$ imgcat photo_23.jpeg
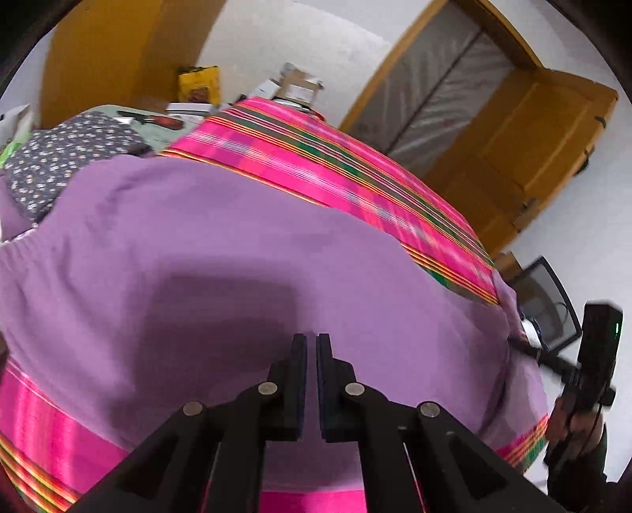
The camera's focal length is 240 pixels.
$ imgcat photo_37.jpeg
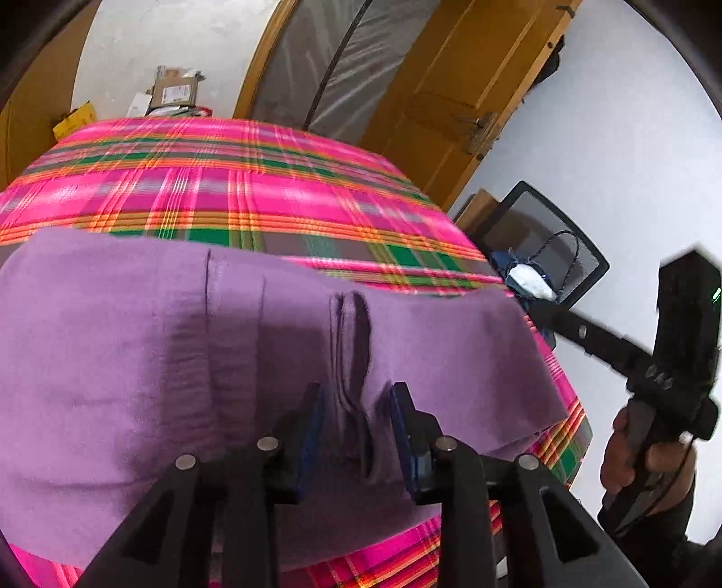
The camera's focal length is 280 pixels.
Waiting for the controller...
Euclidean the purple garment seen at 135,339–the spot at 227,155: 32.8 cm
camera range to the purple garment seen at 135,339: 9.5 cm
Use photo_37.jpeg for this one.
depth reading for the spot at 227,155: 30.7 cm
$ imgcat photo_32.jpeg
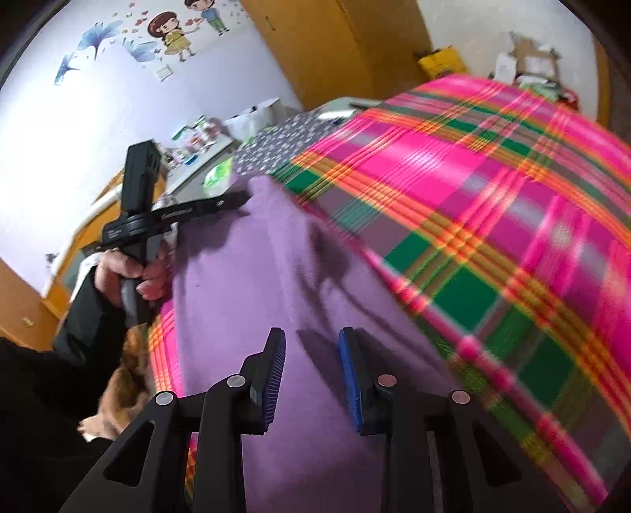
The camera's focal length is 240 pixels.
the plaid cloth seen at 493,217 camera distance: 15.0 cm
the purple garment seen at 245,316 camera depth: 18.9 cm
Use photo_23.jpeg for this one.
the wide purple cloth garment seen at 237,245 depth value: 14.2 cm
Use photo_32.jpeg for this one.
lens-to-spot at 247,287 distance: 20.2 cm
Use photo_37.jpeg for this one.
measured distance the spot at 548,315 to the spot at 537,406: 7.8 cm
